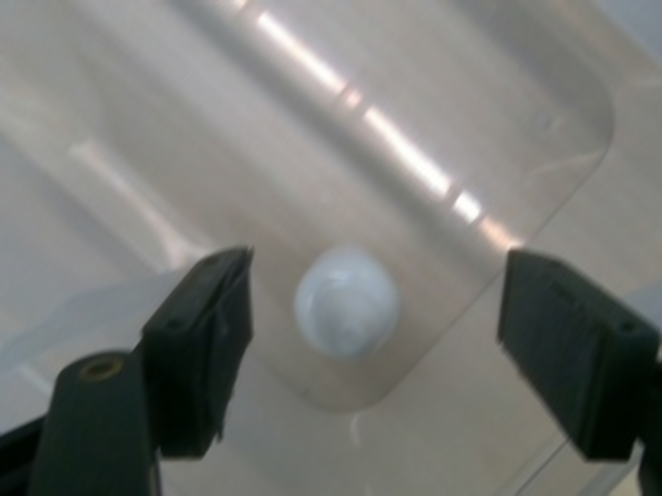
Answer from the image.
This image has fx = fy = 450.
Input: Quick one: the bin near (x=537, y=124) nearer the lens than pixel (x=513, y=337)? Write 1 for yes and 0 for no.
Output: 0
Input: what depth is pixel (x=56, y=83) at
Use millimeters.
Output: 180 mm.
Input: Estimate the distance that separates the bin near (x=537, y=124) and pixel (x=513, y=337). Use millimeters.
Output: 110 mm.
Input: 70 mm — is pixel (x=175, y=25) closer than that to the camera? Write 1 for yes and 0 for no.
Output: 0
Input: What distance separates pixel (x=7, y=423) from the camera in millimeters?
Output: 190 mm.
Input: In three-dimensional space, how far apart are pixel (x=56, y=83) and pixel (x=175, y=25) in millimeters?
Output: 53 mm.
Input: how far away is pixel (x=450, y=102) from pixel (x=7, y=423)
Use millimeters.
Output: 227 mm.
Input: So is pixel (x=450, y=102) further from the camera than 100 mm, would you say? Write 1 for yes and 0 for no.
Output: 1
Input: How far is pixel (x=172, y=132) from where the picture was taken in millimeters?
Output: 180 mm.
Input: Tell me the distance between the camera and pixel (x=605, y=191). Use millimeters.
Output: 179 mm.
